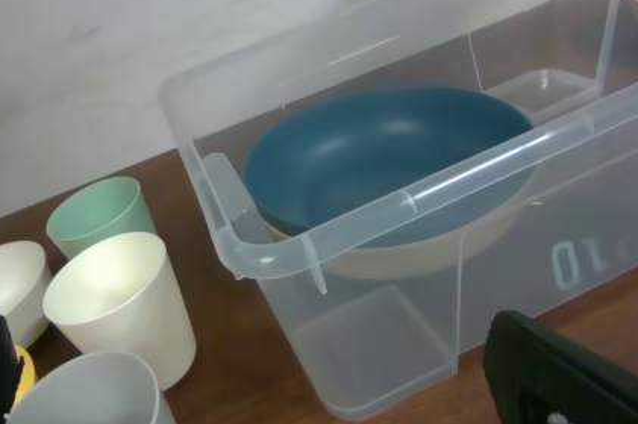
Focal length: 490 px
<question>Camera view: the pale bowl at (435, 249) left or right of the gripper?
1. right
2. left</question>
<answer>1</answer>
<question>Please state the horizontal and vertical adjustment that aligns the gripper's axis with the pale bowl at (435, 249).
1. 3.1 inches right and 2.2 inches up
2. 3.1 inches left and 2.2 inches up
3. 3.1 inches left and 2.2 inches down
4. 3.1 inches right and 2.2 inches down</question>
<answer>4</answer>
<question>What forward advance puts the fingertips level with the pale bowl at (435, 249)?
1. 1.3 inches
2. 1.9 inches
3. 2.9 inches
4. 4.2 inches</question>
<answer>4</answer>
